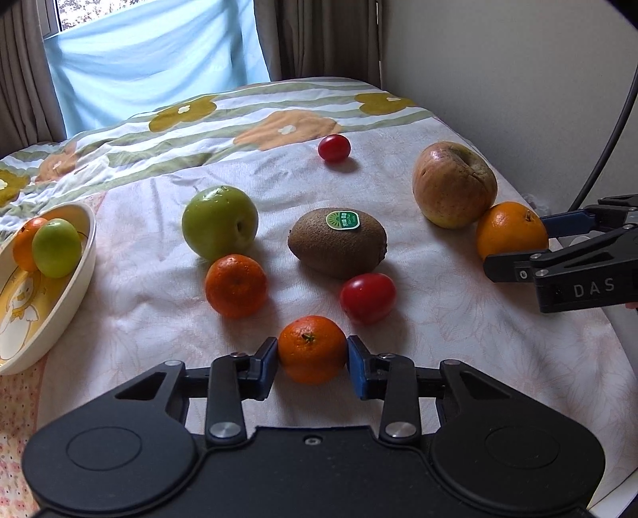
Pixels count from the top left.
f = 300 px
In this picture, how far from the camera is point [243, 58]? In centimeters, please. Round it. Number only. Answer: 116
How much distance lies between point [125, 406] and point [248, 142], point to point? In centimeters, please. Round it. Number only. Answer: 75
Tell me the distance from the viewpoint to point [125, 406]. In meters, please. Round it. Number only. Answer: 0.06
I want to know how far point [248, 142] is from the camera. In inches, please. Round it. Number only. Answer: 28
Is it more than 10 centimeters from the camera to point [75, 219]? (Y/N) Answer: Y
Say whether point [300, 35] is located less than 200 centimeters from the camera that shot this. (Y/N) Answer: Y
